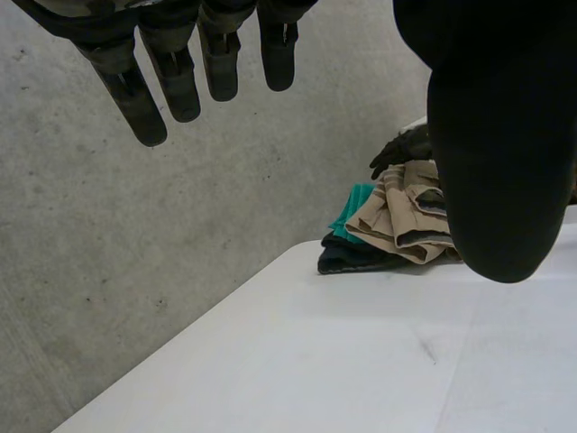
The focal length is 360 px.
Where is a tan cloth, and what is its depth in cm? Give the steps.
Location: (401, 220)
Edge pixels: (384, 172), (405, 257)
Apparent span = √((405 - 384)² + (257 - 172)²) = 88 px
True span ≈ 15.3 cm
Depth = focal length · true span / apparent span = 360 · 15.3 / 88 = 62.6 cm
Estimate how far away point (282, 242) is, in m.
1.002
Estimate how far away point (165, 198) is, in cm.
74.7
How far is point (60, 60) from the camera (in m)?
0.628
